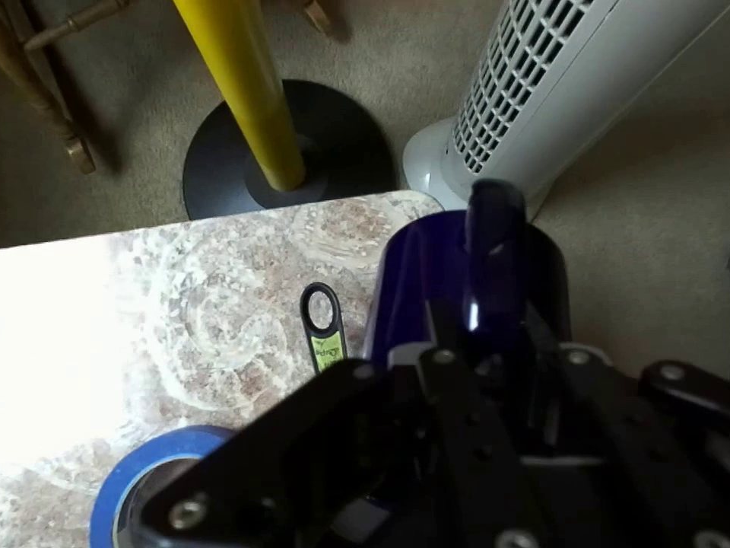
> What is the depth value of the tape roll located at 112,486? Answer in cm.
About 32.5 cm
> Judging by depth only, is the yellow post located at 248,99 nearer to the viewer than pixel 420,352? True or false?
False
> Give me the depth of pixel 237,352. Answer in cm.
About 36.0 cm
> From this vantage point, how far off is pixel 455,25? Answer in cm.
About 99.8 cm
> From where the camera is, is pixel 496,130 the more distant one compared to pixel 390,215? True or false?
True
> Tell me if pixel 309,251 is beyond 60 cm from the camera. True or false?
False
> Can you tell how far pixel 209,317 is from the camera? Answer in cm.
About 36.3 cm
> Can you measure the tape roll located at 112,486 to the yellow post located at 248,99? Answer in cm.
About 38.4 cm
